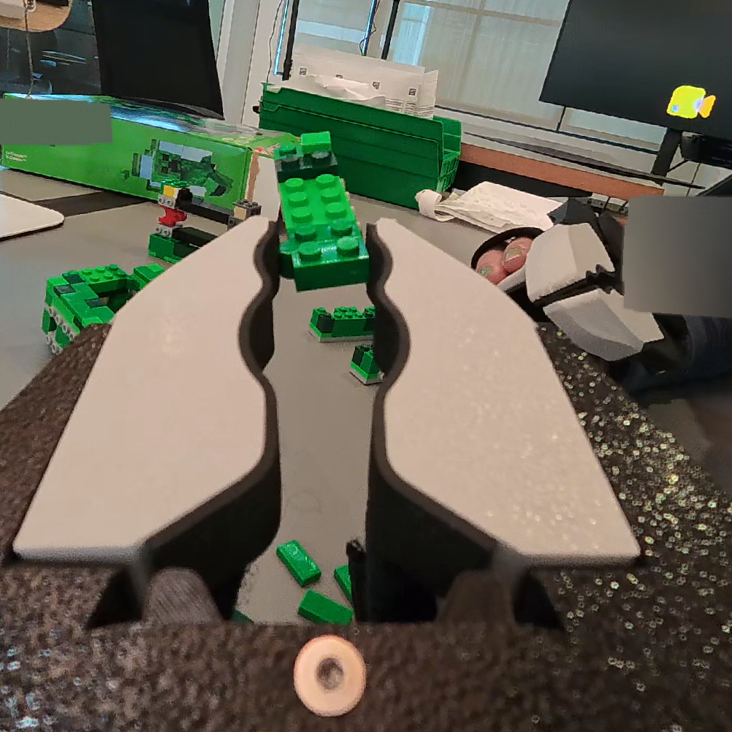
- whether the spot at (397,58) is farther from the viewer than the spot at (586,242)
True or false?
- True.
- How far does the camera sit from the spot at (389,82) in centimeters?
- Approx. 83.7 centimeters.
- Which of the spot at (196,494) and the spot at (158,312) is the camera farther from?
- The spot at (158,312).
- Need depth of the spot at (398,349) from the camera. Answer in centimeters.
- Approx. 9.4 centimeters.
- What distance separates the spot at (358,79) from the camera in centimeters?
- Approx. 83.7 centimeters.
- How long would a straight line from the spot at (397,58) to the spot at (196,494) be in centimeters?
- Approx. 482.9 centimeters.
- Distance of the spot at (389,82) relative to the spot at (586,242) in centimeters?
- Approx. 69.2 centimeters.
